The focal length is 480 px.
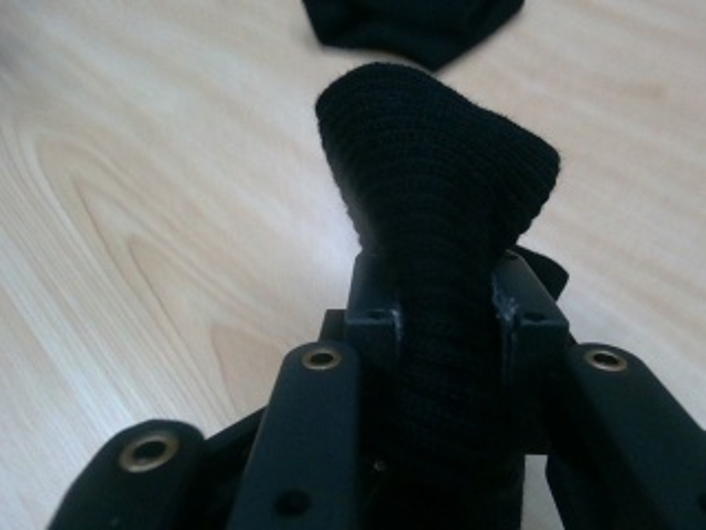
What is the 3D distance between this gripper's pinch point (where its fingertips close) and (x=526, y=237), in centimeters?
8.9

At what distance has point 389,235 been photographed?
0.082 m

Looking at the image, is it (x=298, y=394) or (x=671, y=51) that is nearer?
(x=298, y=394)

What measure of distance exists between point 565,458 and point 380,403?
29 millimetres

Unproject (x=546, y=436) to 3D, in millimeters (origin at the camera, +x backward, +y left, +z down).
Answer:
(-75, -31, 28)

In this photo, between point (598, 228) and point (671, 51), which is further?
point (671, 51)

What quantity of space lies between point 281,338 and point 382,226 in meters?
0.096

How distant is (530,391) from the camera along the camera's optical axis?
0.075m

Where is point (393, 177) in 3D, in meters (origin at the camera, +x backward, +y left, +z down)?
(-0.085, -0.007, -0.015)

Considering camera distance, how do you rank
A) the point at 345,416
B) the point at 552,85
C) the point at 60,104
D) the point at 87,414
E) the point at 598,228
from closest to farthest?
the point at 345,416, the point at 87,414, the point at 598,228, the point at 552,85, the point at 60,104

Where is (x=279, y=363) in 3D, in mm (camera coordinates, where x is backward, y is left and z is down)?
(-164, 25, 33)

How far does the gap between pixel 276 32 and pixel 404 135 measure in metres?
0.227

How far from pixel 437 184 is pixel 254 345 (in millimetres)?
107

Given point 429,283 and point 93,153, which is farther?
point 93,153

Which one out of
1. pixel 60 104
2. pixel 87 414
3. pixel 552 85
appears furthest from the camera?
pixel 60 104

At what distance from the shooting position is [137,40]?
0.931 ft

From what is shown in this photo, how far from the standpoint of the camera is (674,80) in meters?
0.226

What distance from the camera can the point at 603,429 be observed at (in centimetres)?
5.6

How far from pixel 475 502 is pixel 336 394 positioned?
0.031 m

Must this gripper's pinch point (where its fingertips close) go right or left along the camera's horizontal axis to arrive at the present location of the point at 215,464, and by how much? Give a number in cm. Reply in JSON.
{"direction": "left", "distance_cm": 3.5}

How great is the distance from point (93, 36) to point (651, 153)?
30.8 cm

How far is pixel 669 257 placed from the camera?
0.172 m

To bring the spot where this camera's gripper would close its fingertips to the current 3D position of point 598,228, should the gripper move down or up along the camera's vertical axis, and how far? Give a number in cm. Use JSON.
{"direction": "up", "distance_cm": 2.1}

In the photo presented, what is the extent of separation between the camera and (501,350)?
0.076 metres

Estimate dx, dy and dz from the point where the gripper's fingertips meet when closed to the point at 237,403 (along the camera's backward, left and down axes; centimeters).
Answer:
(-4.7, 5.4, 3.8)

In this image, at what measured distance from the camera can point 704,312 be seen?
15.9 cm

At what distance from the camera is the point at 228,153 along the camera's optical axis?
22.4 cm
